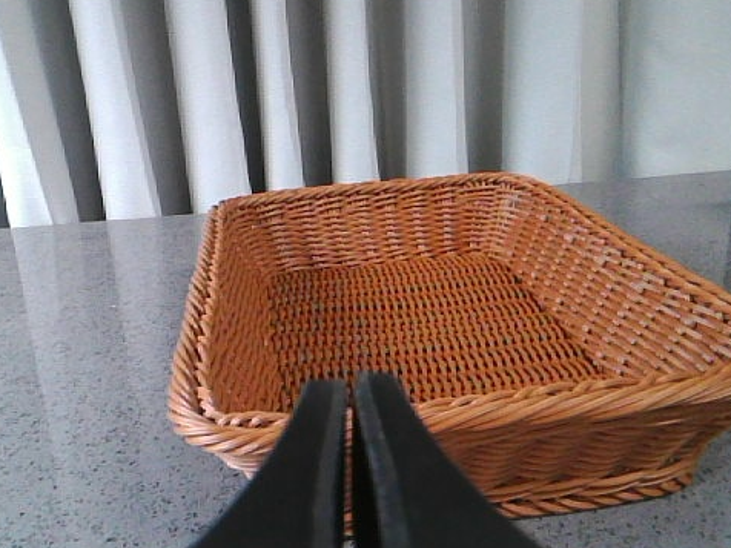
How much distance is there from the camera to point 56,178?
0.734 m

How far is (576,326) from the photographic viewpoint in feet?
1.399

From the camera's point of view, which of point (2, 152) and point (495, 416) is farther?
point (2, 152)

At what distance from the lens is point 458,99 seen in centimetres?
73.3

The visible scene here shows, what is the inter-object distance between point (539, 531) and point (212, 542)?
0.818 ft

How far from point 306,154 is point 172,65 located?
0.514 feet

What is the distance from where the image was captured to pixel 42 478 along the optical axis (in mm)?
346

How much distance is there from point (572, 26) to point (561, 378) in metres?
0.438

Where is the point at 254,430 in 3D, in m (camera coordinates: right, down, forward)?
(-0.036, 0.051, 0.247)

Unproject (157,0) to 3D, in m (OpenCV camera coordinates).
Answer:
(-0.199, -0.262, 0.712)

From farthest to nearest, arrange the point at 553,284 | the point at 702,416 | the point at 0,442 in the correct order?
the point at 553,284 > the point at 0,442 > the point at 702,416

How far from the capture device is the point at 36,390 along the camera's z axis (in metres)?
0.424

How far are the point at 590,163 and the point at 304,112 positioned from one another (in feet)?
0.973

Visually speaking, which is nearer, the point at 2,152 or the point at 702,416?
the point at 702,416

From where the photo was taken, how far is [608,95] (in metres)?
0.752

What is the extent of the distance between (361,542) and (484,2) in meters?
0.700

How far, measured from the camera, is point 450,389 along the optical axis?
1.256 feet

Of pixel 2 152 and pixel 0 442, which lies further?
pixel 2 152

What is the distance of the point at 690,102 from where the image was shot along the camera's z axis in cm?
74.0

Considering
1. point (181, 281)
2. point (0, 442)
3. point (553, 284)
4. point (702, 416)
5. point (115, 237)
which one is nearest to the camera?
point (702, 416)

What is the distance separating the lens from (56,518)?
32.0 cm

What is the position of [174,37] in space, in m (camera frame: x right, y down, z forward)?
(-0.180, -0.222, 0.699)

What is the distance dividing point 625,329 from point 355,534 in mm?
311
